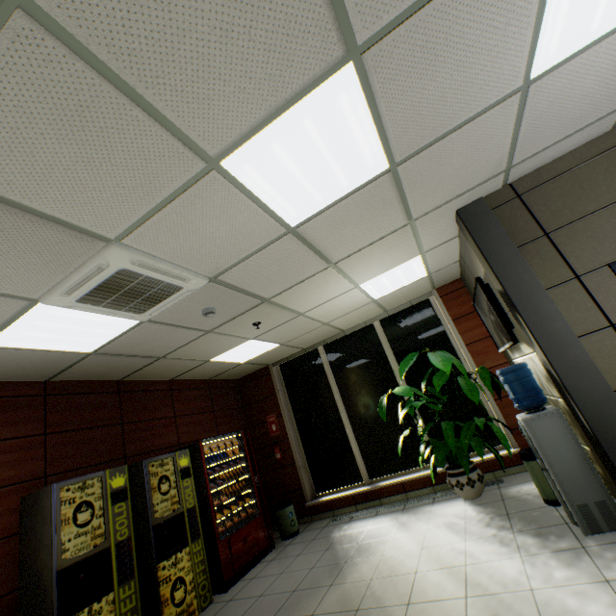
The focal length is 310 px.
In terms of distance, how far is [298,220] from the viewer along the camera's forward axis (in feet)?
9.00

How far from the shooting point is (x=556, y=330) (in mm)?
2842

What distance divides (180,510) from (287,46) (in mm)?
5072

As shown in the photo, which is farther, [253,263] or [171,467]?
[171,467]

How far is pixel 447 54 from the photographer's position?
70.2 inches

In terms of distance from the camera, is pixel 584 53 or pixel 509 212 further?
pixel 509 212

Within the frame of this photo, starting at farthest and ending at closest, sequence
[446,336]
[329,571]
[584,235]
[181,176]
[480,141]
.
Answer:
[446,336] → [329,571] → [584,235] → [480,141] → [181,176]

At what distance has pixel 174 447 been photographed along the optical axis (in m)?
5.37

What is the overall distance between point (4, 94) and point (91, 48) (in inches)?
17.4

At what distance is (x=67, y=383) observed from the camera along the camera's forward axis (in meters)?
4.36

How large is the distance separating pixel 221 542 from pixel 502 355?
533cm

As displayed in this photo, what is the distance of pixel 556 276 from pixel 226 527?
5416 mm

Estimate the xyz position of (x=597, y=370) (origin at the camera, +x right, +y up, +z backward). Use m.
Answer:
(2.50, -0.54, -2.67)

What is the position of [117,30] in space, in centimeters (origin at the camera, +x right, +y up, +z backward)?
(-77, 113, -125)

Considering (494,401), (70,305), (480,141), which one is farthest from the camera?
(494,401)

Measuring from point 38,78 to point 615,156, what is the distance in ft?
14.5

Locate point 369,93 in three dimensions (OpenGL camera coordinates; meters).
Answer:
(0.37, 1.30, -1.87)

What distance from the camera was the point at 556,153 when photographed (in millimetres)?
3066

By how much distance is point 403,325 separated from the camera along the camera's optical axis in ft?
20.7

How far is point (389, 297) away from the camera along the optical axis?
18.3 ft

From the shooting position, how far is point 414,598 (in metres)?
2.75

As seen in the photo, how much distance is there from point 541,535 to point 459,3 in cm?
433

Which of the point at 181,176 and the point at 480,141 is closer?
the point at 181,176
